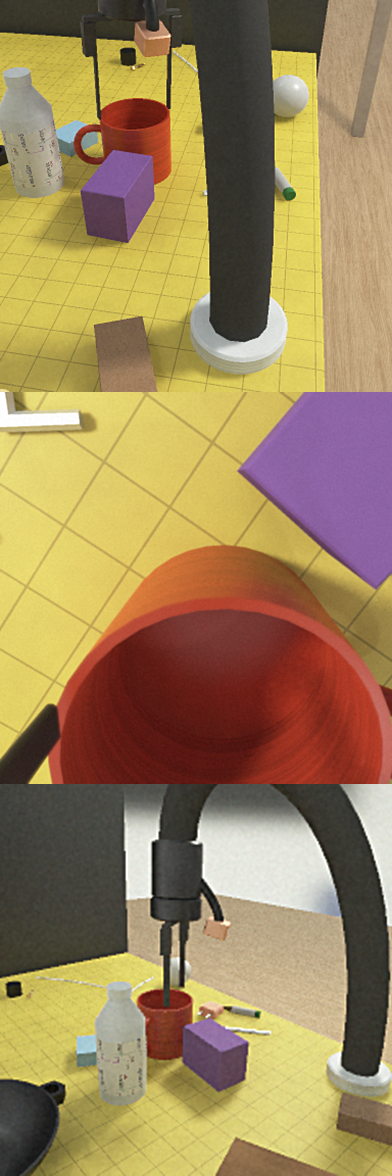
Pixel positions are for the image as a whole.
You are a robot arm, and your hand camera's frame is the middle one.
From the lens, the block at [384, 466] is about 12.2 cm away.
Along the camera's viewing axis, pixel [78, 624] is 20.7 cm out.
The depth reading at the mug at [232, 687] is 20.6 cm.
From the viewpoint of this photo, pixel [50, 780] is 22.6 cm away.
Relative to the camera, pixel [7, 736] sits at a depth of 22.2 cm.
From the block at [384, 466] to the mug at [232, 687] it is 12.0 cm.
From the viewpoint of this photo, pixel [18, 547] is 20.1 cm away.
